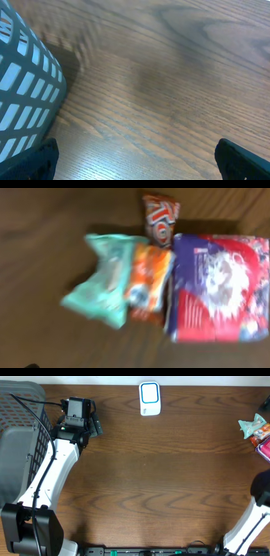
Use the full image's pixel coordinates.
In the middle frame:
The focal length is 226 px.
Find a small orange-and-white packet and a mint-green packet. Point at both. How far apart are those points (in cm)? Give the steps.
Small orange-and-white packet: pixel (149, 270), depth ≈ 25.9 cm
Mint-green packet: pixel (107, 277), depth ≈ 28.5 cm
Offset across the image ≈ 5.4 cm
Depth offset = 28.5 - 25.9 = 2.6 cm
Distance = √(offset across the image² + depth offset²) = √(5.4² + 2.6²) = 6.0 cm
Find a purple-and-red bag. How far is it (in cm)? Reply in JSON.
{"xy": [221, 287], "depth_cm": 26.4}
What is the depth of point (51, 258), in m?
0.319
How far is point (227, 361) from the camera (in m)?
0.322
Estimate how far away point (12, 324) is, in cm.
31.4
